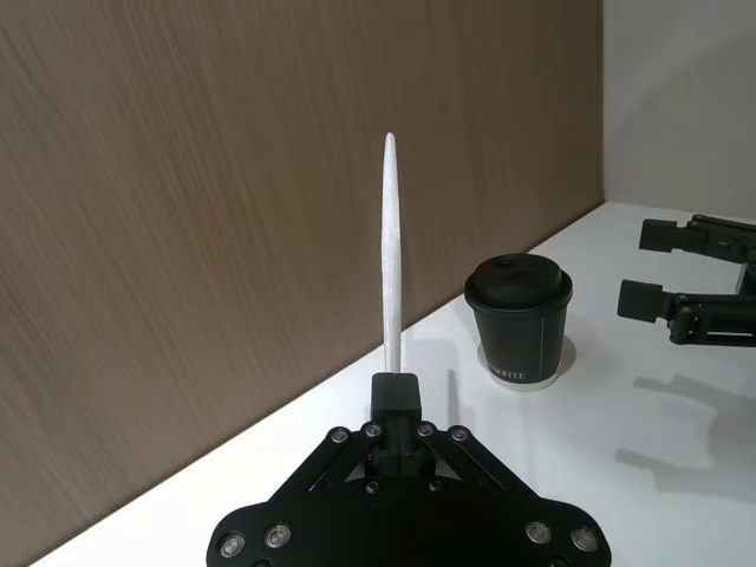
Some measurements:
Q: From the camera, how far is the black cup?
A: 14.6 in
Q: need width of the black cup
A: 3.0 in
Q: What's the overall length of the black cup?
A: 4.5 in
